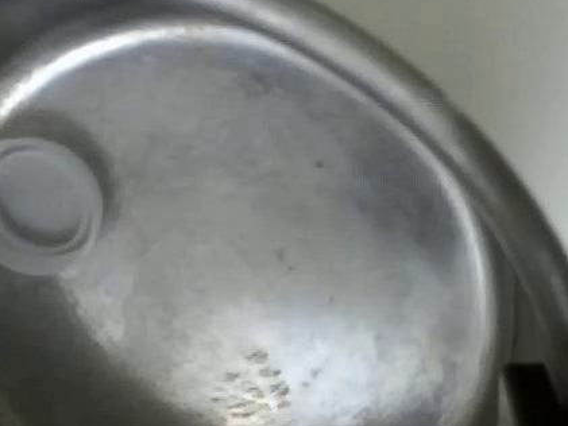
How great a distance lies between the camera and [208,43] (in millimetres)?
207

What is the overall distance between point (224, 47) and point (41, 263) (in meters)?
0.064

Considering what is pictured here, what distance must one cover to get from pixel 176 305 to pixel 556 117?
98 millimetres

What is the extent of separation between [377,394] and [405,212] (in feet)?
0.145

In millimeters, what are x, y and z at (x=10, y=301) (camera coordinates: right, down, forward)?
(-61, 20, 229)

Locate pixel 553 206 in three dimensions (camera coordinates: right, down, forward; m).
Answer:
(0.065, -0.002, 0.233)

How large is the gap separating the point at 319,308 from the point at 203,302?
0.026 meters

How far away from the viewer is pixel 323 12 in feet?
0.436

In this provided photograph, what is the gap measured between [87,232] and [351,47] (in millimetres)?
109

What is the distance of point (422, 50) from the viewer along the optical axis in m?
0.228

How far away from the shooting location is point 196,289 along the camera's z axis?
22.5cm

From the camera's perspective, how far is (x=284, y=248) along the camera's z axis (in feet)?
0.720

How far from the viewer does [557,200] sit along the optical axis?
0.763 feet

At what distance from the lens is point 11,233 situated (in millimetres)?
224

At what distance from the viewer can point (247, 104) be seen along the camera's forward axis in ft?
0.692

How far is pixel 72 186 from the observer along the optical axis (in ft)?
0.722

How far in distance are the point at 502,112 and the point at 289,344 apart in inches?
2.87

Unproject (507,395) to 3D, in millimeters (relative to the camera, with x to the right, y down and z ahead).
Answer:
(35, 29, 152)
